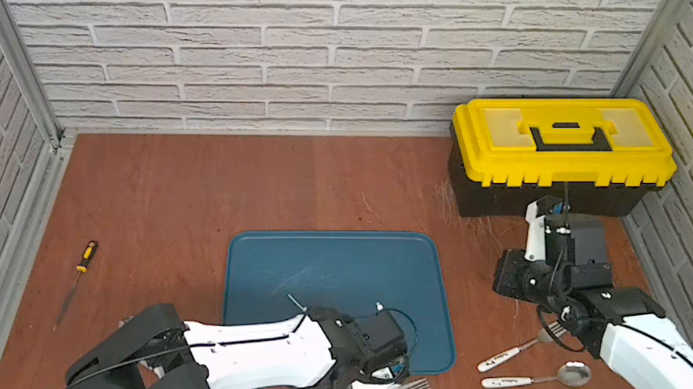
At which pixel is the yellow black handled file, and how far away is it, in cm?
(88, 254), 103.1 cm
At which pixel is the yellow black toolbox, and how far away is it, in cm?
(506, 155), 97.2 cm
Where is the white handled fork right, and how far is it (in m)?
(484, 365), 0.902 m
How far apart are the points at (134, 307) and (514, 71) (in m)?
0.859
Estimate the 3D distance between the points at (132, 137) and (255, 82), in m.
0.300
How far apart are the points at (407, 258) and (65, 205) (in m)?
0.668
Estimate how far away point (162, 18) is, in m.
1.051
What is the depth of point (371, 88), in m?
1.175
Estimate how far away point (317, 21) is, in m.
1.056
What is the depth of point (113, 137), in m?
1.233
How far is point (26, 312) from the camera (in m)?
0.971
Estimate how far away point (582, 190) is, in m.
1.005
